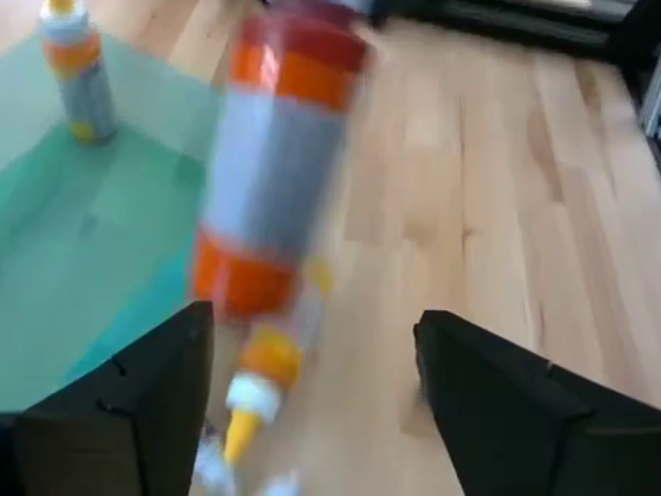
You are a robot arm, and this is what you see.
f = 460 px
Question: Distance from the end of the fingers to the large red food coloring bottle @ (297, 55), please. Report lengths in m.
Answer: ~0.062 meters

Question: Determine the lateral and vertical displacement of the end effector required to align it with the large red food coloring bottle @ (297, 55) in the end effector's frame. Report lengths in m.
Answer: left 0.006 meters, up 0.060 meters

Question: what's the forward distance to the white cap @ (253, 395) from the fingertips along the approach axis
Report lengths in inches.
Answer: ~3.8 inches

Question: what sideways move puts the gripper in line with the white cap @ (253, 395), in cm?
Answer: left 2.3 centimeters

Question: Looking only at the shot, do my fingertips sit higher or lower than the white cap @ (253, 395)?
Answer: higher

